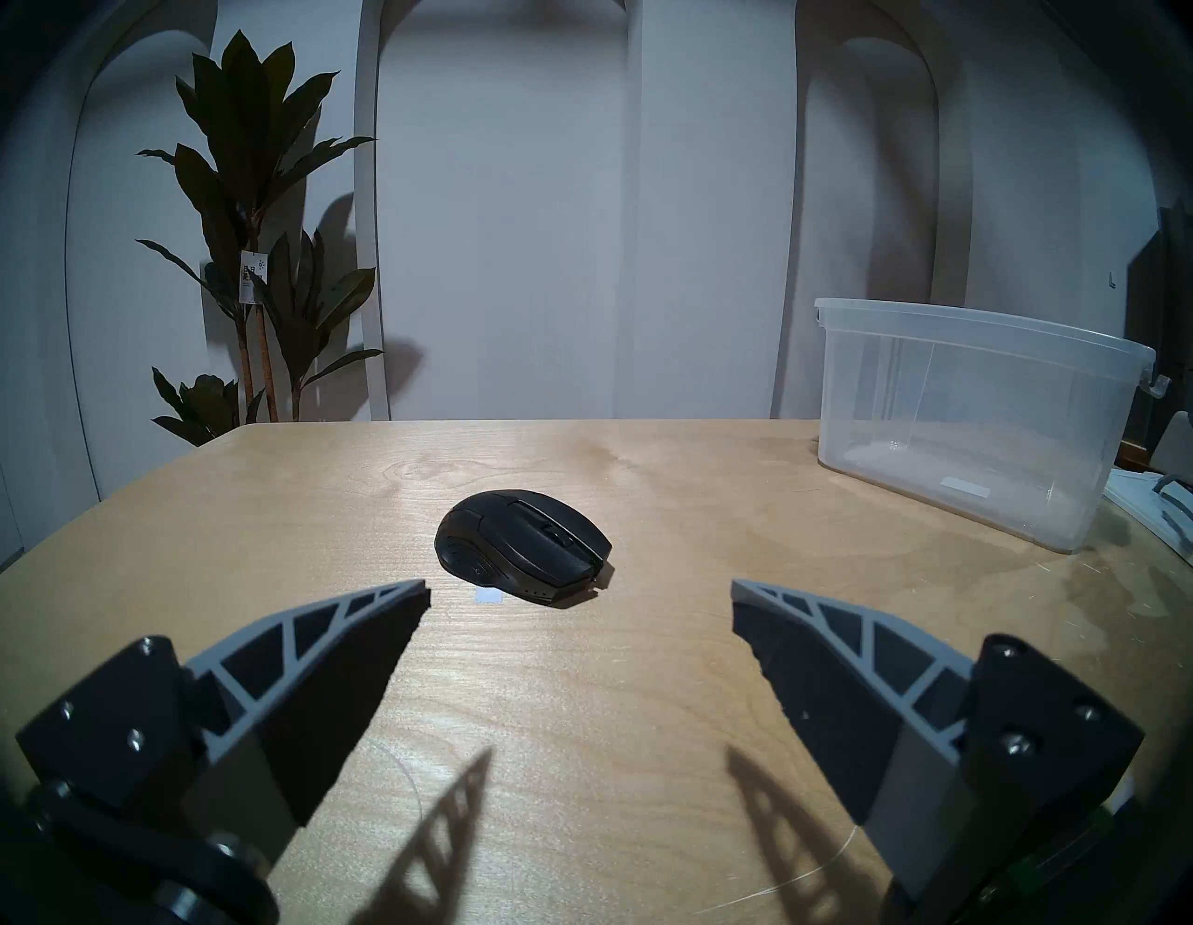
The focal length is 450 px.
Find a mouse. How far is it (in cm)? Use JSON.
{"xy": [524, 547], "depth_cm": 23.5}
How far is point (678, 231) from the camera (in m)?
1.301
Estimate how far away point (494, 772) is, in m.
0.144
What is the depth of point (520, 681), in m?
0.185
